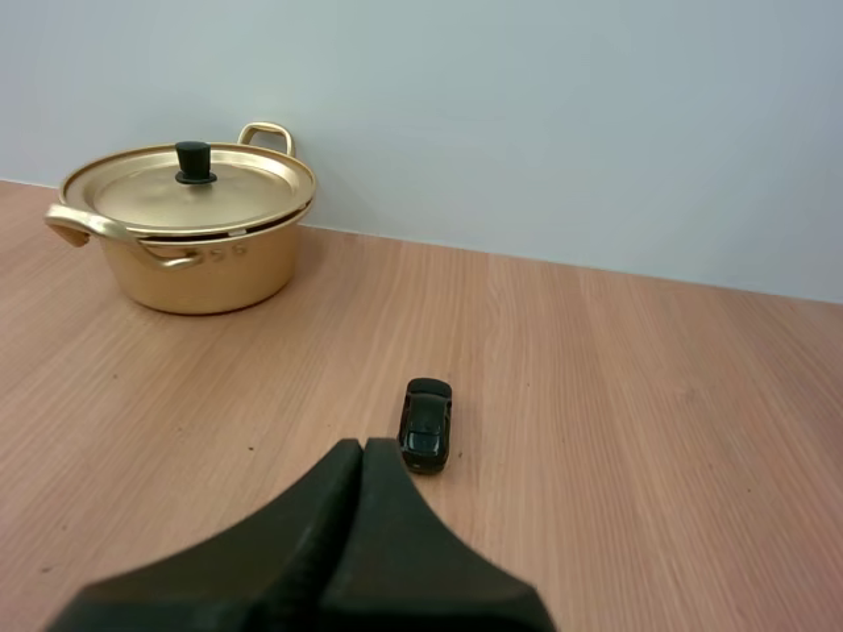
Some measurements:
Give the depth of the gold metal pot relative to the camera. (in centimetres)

The gold metal pot sits about 30.6 centimeters away.

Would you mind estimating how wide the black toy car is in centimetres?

Somewhere near 2.6 centimeters.

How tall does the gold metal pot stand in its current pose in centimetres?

It stands 9.2 centimeters high.

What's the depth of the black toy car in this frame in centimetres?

The camera is 26.3 centimeters from the black toy car.

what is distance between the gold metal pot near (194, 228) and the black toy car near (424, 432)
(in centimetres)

That's roughly 18.4 centimeters.

